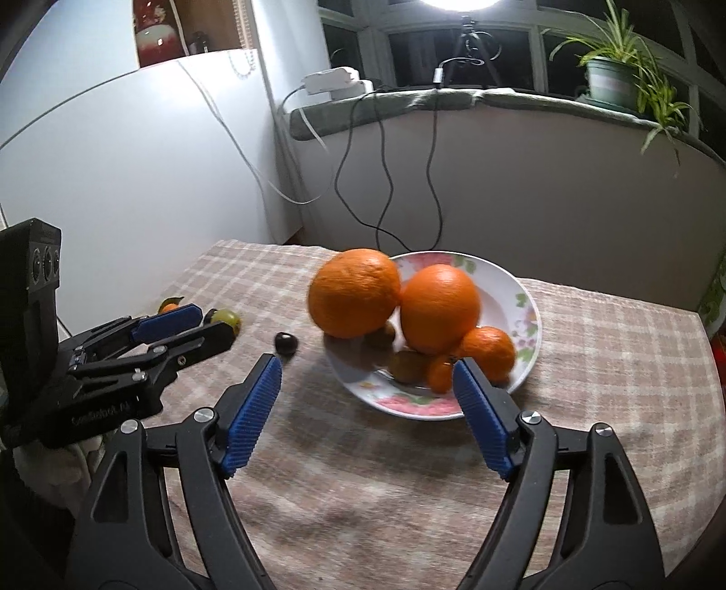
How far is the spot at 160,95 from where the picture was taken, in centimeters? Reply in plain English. 31 centimeters, roughly.
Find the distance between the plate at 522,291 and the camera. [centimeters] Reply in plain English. Estimated at 22 centimeters.
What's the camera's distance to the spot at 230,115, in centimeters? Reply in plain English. Approximately 46 centimeters.
